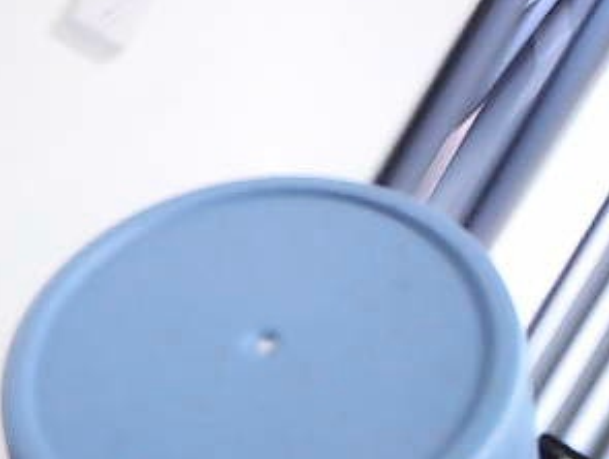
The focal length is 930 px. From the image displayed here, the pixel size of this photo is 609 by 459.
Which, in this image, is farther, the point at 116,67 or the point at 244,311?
the point at 116,67

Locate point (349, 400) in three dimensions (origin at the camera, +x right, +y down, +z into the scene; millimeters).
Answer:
(4, 17, 91)

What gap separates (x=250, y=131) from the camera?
1068mm

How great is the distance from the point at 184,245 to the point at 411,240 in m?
0.026

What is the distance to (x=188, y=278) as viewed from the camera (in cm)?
10.3

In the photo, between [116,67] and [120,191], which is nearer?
[116,67]

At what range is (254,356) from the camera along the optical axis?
9.5cm

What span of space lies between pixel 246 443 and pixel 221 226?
30 millimetres

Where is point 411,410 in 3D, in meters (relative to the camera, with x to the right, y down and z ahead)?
(0.010, 0.017, 0.089)

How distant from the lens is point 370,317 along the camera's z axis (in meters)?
0.098

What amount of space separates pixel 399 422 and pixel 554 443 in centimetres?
4.6

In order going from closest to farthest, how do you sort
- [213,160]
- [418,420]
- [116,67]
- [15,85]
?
1. [418,420]
2. [15,85]
3. [116,67]
4. [213,160]

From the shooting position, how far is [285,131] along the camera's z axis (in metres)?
1.124

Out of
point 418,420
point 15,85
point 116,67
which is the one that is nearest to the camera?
point 418,420

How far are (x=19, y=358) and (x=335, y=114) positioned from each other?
1.111 m

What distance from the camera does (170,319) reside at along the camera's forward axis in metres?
0.099

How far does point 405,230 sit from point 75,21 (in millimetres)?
751

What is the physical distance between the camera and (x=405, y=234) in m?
0.106

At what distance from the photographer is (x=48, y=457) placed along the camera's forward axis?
0.290 feet

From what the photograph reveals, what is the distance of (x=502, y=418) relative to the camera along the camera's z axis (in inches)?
3.47

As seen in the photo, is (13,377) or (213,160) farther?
(213,160)

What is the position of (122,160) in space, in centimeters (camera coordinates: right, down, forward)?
(-18.0, -6.8, 93.0)
